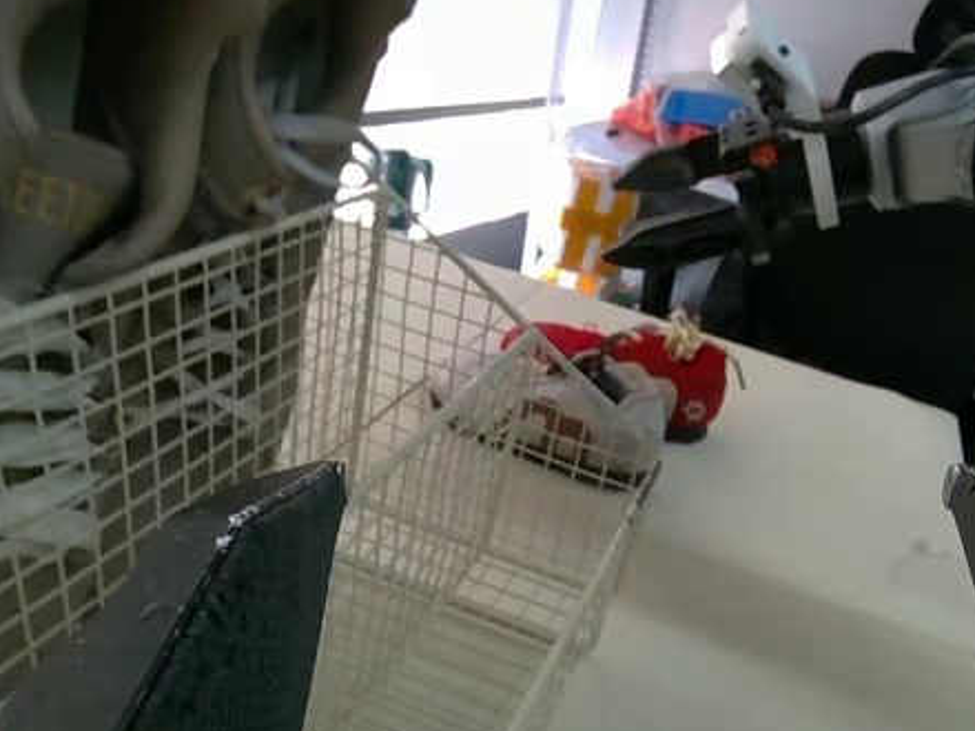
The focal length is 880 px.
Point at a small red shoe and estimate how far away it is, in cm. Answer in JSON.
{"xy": [685, 364], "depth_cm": 59.7}
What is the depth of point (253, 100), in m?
0.245
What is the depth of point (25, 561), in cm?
23.1
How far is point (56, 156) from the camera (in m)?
0.203
